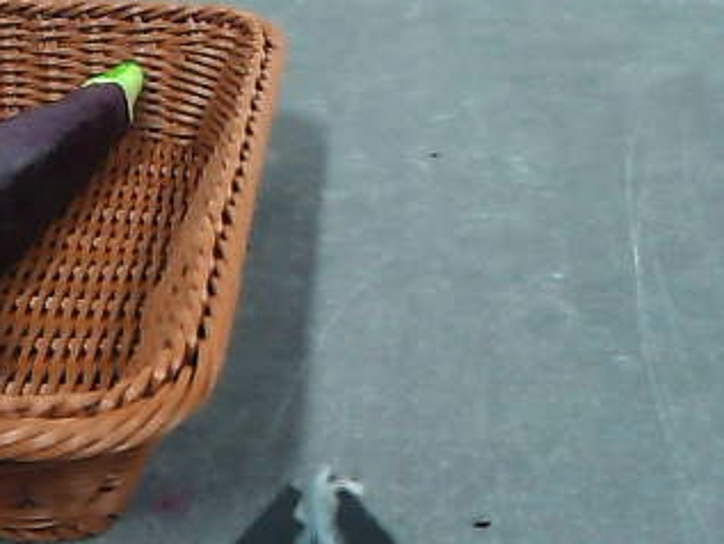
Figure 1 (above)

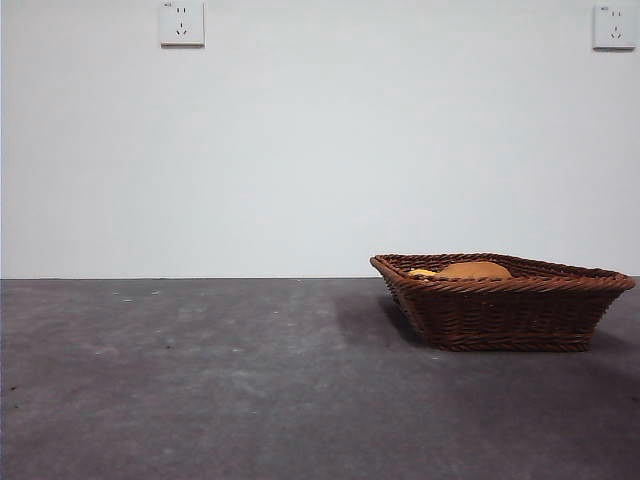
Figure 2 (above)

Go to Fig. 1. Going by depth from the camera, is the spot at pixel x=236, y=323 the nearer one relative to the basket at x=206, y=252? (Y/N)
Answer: N
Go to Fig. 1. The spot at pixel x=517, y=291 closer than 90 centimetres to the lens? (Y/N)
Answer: Y
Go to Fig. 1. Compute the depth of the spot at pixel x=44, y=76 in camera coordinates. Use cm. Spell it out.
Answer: forty-six centimetres
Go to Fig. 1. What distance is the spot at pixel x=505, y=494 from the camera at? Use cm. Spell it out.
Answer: thirty-one centimetres
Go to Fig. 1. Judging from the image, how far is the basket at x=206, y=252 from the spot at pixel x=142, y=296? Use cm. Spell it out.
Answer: nine centimetres
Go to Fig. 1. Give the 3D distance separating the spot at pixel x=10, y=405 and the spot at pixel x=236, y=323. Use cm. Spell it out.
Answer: fifteen centimetres
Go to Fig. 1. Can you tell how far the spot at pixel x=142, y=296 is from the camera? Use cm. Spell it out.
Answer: thirty-seven centimetres
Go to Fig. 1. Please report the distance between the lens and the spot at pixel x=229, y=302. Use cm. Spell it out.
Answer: twenty-six centimetres
